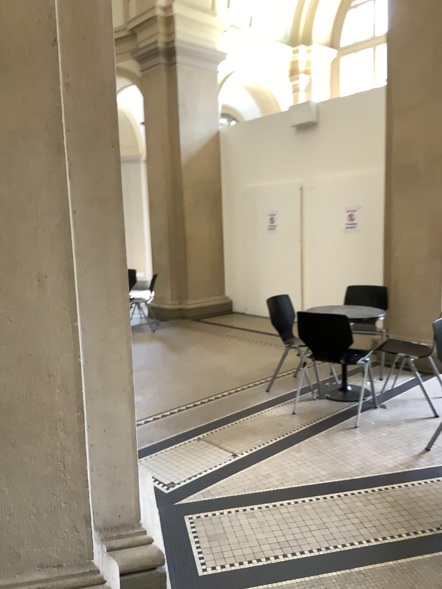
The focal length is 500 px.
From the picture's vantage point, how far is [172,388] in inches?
178

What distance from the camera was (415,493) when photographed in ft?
8.76

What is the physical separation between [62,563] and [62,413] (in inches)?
21.3

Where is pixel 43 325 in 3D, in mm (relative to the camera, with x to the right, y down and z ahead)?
(-582, 100, 1648)

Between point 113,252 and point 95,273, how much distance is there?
104 millimetres

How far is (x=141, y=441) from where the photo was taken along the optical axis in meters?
3.43

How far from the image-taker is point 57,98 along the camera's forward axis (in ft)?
5.16

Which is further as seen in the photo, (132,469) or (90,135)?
(132,469)

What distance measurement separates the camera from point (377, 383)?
440 centimetres

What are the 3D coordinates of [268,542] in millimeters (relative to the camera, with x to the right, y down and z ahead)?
(215, 1130, 2288)

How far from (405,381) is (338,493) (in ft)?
6.59

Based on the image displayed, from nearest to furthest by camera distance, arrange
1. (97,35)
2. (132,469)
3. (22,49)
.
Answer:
(22,49), (97,35), (132,469)

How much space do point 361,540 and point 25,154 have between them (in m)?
2.13

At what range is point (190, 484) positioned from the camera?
9.24ft

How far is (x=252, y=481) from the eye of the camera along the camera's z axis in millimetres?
2829

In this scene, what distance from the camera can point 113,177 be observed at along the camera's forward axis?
181cm

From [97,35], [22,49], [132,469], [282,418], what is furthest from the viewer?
[282,418]

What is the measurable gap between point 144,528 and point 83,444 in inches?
29.4

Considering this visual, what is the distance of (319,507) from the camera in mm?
2553

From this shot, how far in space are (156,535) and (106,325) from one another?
3.66 feet

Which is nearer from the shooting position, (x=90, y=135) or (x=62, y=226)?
(x=62, y=226)

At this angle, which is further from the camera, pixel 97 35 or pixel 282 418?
pixel 282 418

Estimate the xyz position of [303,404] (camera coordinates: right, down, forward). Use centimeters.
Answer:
(66, 88, 402)
